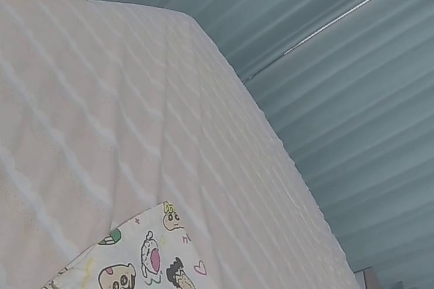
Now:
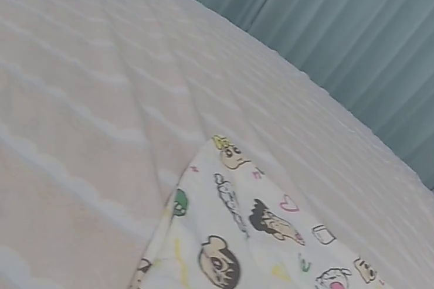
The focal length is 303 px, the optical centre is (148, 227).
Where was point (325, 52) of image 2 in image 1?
[307, 124]
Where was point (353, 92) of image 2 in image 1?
[319, 167]
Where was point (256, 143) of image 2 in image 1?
[197, 209]
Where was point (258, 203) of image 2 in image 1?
[177, 261]
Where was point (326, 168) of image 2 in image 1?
[250, 240]
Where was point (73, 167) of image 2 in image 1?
[52, 209]
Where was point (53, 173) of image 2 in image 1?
[38, 211]
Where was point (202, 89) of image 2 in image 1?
[173, 150]
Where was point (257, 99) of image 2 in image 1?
[218, 165]
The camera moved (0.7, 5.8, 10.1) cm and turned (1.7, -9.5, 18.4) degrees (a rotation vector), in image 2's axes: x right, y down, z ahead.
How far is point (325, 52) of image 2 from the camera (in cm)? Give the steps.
Same point in image 1: (307, 124)
Lens distortion: too large to triangulate
Depth: about 106.9 cm
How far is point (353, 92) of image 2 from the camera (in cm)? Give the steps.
Same point in image 1: (319, 167)
Lens distortion: too large to triangulate
Depth: about 112.7 cm
